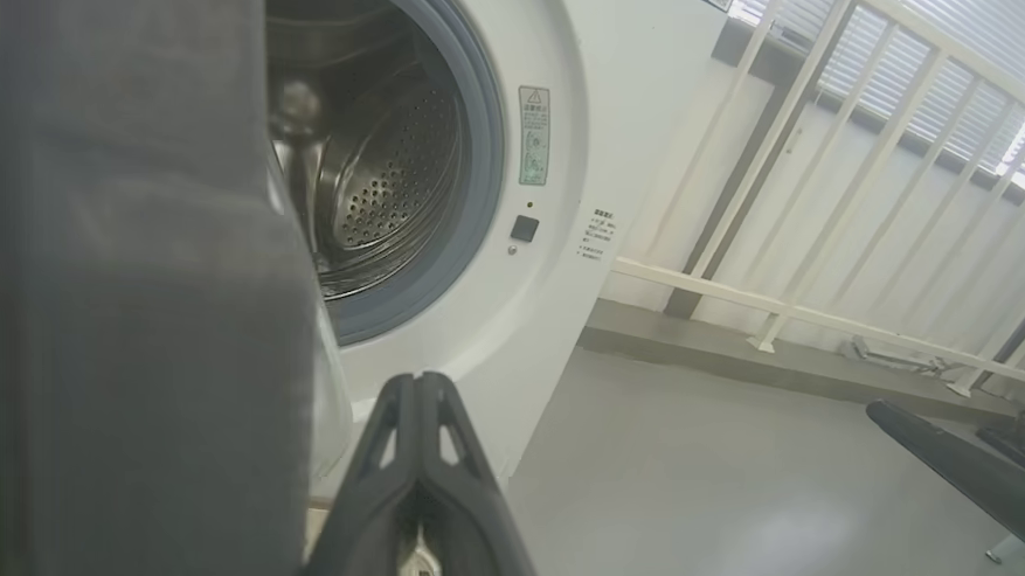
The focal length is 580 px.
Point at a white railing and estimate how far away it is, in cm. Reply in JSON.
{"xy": [961, 265], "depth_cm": 158.8}
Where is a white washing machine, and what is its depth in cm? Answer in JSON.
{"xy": [498, 8], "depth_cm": 41.7}
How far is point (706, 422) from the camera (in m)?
1.297
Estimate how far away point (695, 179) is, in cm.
147.3
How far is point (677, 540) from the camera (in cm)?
89.9
